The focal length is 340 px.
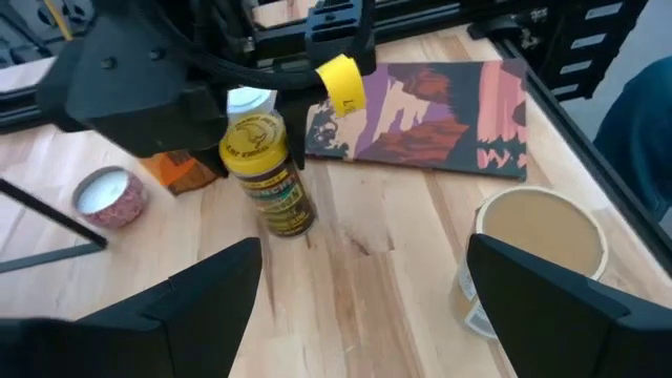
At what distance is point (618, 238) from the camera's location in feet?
0.87

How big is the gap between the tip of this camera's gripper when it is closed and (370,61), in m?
0.10

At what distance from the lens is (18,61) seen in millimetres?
2042

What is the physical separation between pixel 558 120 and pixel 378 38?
23.8 cm

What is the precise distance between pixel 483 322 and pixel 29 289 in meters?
0.40

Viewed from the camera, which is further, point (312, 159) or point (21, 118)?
point (21, 118)

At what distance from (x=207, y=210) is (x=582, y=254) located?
0.31 meters

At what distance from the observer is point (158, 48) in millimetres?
133

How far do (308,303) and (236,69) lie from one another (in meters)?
0.20

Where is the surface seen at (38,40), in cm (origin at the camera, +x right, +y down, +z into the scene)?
(-179.1, -90.6, 200.8)

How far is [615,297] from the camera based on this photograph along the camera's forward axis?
0.214 ft

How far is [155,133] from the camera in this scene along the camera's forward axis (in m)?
0.14

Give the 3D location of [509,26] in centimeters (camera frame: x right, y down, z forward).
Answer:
(21.5, -20.8, 42.3)

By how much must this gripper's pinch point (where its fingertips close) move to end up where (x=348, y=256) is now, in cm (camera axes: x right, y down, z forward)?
(-0.2, 3.6, 18.1)

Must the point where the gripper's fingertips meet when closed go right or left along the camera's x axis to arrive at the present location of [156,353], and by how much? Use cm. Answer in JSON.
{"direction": "left", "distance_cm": 4.0}

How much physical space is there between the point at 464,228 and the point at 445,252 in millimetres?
29

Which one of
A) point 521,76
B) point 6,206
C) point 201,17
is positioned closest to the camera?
point 201,17

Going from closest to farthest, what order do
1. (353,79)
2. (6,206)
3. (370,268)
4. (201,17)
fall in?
1. (201,17)
2. (353,79)
3. (370,268)
4. (6,206)

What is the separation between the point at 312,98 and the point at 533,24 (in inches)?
17.87

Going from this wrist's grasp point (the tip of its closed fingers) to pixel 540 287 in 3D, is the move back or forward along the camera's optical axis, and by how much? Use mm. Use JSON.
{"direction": "back", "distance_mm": 34}

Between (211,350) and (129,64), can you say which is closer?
(211,350)

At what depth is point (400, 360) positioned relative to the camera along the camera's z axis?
0.24 m

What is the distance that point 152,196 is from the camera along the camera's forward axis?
363 millimetres

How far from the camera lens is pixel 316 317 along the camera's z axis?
0.27 metres

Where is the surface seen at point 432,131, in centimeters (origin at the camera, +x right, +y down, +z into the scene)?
(9.5, -6.1, 34.5)

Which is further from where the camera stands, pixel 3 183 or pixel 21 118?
pixel 21 118

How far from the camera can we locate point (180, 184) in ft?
1.14
